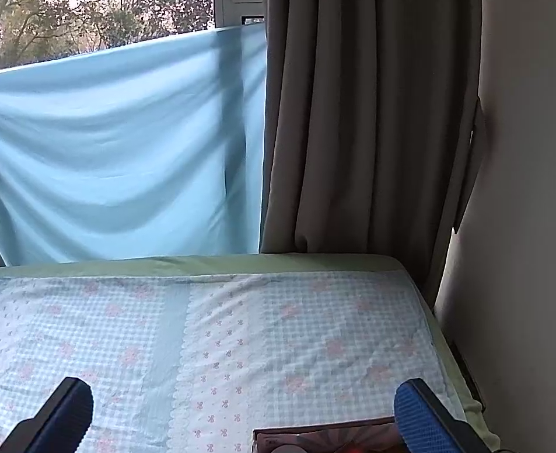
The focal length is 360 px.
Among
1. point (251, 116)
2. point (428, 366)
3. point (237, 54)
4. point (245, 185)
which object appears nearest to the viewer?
point (428, 366)

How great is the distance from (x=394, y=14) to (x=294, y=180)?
52.0 cm

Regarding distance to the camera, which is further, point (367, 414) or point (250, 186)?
point (250, 186)

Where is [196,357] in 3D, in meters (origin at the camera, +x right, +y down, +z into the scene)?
(-0.168, 0.271, 0.698)

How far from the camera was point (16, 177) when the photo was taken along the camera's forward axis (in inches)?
40.96

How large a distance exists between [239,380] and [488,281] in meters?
0.669

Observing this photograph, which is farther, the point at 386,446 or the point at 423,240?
the point at 423,240

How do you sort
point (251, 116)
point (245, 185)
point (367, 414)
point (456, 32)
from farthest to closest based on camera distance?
point (245, 185) > point (251, 116) > point (456, 32) > point (367, 414)

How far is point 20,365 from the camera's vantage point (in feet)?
2.053

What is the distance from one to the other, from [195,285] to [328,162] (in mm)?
466

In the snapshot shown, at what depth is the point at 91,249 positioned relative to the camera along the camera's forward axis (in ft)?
3.969

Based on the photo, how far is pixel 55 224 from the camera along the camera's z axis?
1.147 metres

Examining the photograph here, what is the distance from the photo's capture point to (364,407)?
0.594 m

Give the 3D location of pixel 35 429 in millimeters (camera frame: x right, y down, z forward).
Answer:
(-64, 52, 67)

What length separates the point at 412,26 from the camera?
765 millimetres

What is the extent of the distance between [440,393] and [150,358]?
0.610m

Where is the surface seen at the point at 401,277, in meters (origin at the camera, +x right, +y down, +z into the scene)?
(0.335, 0.130, 0.923)

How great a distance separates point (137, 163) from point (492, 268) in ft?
3.546

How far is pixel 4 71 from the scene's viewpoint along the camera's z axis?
859mm

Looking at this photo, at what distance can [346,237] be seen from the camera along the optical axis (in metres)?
1.058

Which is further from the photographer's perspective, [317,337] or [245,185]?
[245,185]

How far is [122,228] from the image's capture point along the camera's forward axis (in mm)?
1183

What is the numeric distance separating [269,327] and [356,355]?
203 mm
